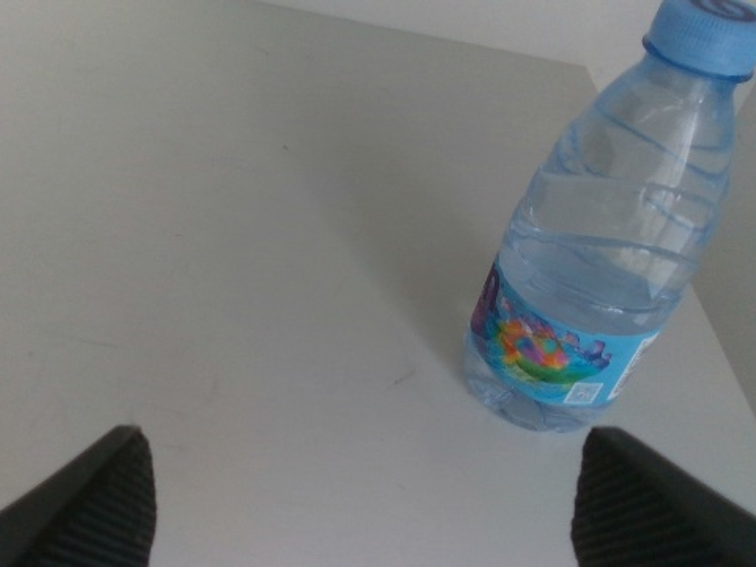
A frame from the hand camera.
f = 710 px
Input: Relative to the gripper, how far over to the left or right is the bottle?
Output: Right: 83 mm
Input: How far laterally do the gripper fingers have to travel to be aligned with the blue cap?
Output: Right: 96 mm
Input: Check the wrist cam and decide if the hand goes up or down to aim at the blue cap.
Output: Up
